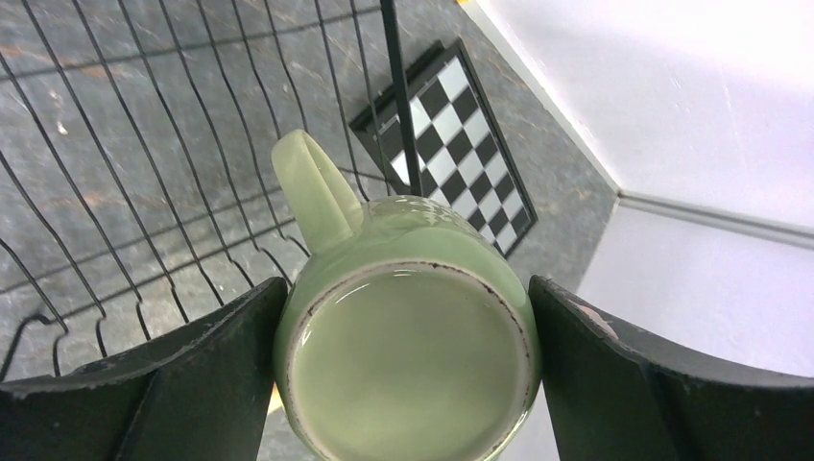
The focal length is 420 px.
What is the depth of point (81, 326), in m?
0.350
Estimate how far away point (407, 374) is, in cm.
11.4
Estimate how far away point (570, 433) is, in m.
0.106
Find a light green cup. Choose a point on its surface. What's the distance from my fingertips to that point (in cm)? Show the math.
Where the fingertips would meet: at (408, 283), depth ≈ 14.9 cm
Light green cup: at (408, 348), depth ≈ 11.2 cm
Forward = object depth - fingertip depth = 11.2 - 14.9 = -3.7 cm
Right of the fingertips ≈ 0.1 cm
Down from the fingertips ≈ 1.3 cm
Distance = √(forward² + right² + down²) = √((-3.7)² + 0.1² + 1.3²) = 3.9 cm
